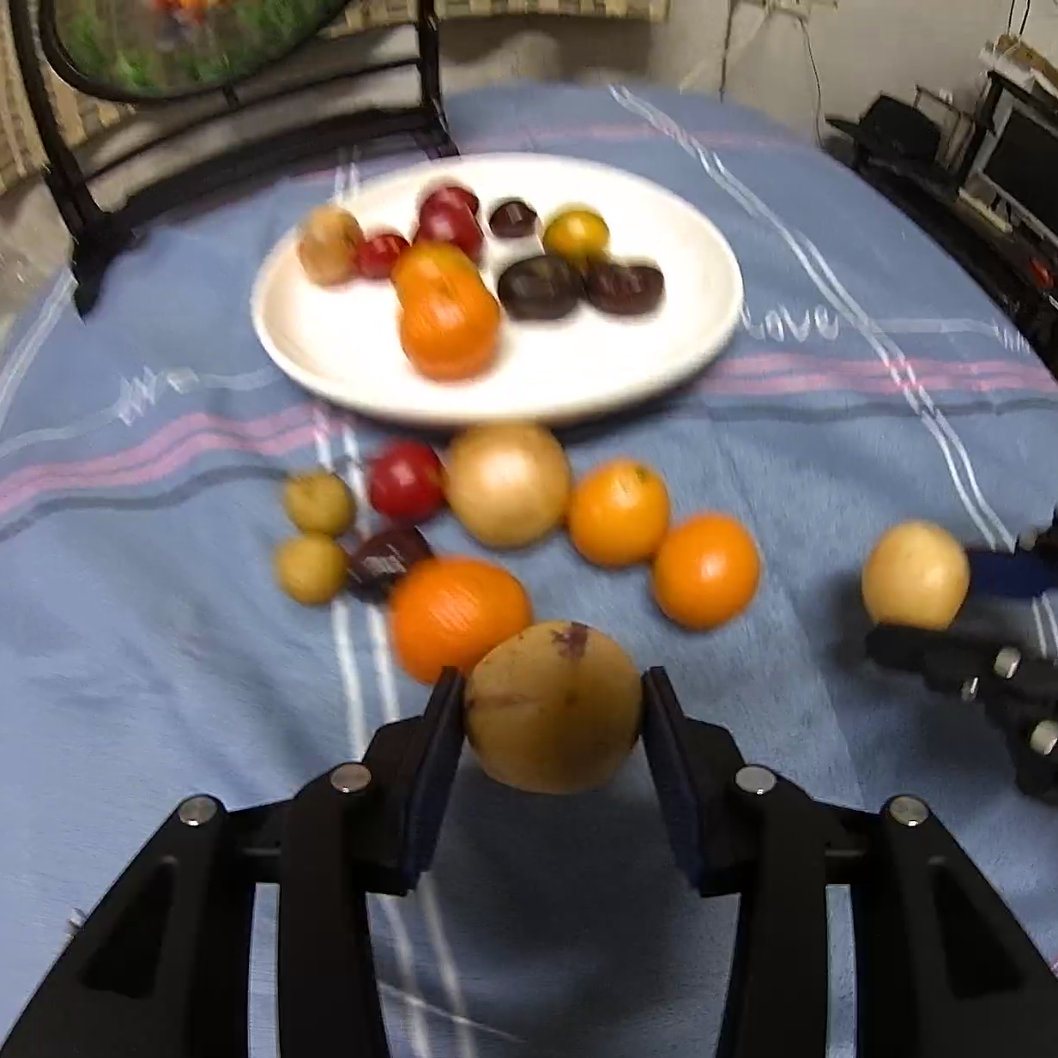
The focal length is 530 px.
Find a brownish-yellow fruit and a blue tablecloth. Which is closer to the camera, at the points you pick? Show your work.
Brownish-yellow fruit: at (553, 706), depth ≈ 10.2 cm
Blue tablecloth: at (123, 687), depth ≈ 15.7 cm
Comparison: 10.2 < 15.7
Closer to the camera: brownish-yellow fruit
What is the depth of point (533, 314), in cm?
24.0
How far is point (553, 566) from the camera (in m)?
0.196
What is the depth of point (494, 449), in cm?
17.9
